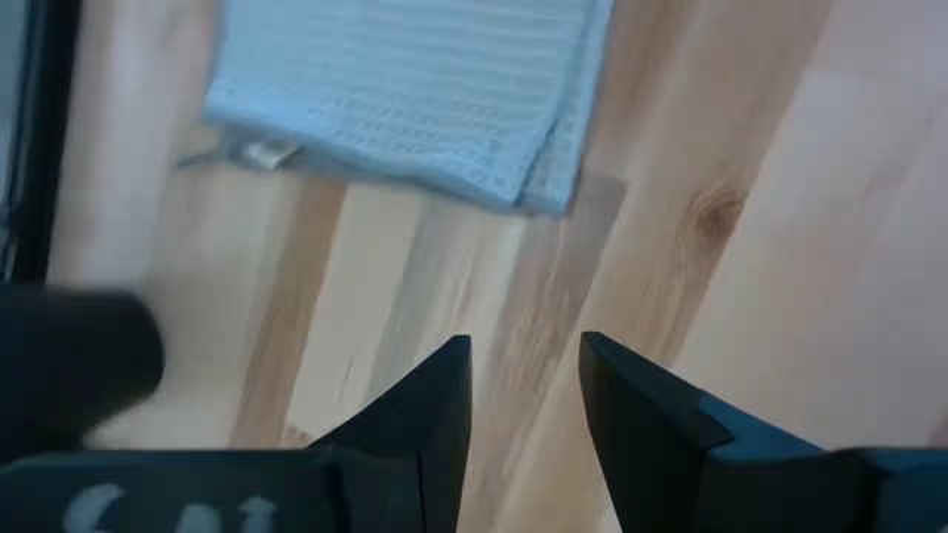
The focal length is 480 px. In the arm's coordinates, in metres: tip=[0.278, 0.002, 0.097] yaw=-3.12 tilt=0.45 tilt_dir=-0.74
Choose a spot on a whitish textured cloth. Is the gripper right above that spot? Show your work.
Whitish textured cloth: at (436, 89)
Going straight down, the gripper lands at: (583, 306)
Error right in the image ≈ -0.068 m
Error up in the image ≈ 0.100 m
Image right, in the arm's axes = (cos(yaw), sin(yaw)) = (cos(-3.12), sin(-3.12)) = (-1.000, -0.022)
Image up, in the arm's axes = (-sin(yaw), cos(yaw)) = (0.022, -1.000)
Move = error right × image right + error up × image up = -0.068 × (-1.000, -0.022) + 0.100 × (0.022, -1.000) = (0.070, -0.099) m
Goal = tip + move = (0.278, 0.002) + (0.070, -0.099) = (0.348, -0.097) m
Length of the move = √(0.070² + (-0.099)²) = 0.121 m
Lined up (within 0.02 m)? 0.121 ≥ 0.02, so no
